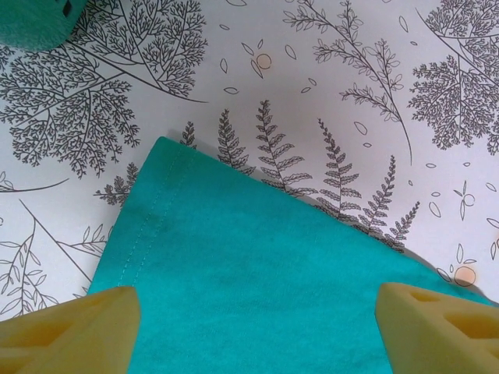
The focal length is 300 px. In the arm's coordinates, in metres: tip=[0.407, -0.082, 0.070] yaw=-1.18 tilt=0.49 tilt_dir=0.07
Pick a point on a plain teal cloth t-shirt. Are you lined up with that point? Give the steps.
Plain teal cloth t-shirt: pixel (253, 284)
Going straight down, the gripper lands at: (238, 260)
Offset right in the image ~ 0.007 m
Offset up in the image ~ -0.012 m
Image right, in the arm's axes = (cos(yaw), sin(yaw)) = (cos(-1.18), sin(-1.18)) = (0.381, -0.925)
Image up, in the arm's axes = (-sin(yaw), cos(yaw)) = (0.925, 0.381)
Move = offset right * image right + offset up * image up = 0.007 * (0.381, -0.925) + (-0.012) * (0.925, 0.381) = (-0.008, -0.011) m
Goal = tip + move = (0.407, -0.082) + (-0.008, -0.011) = (0.399, -0.093) m
Distance to move = sqrt((-0.008)**2 + (-0.011)**2) = 0.014 m
Lined up (within 0.02 m)? 0.014 < 0.02, so yes
